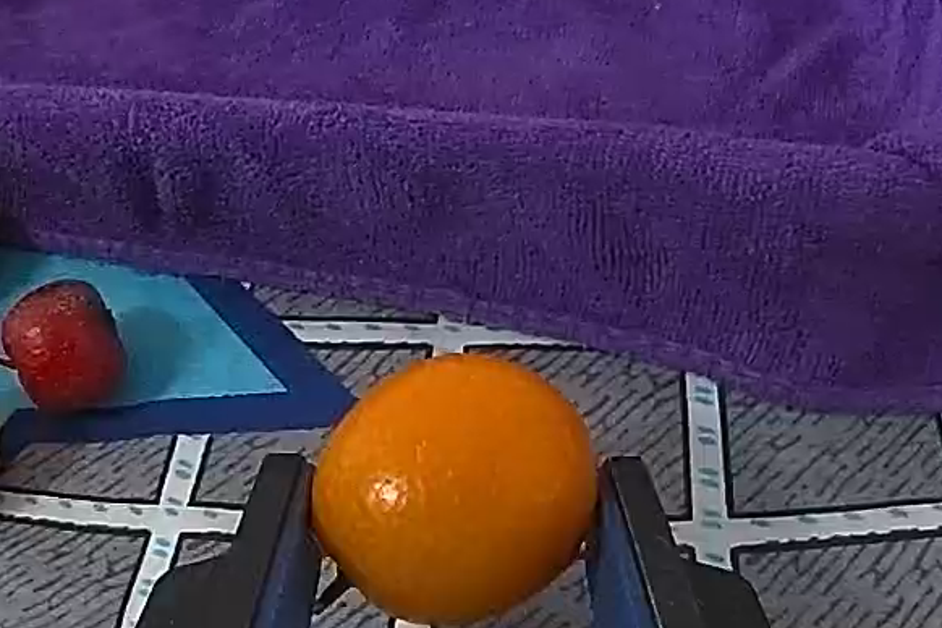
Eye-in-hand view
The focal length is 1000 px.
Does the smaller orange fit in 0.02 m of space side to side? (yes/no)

no

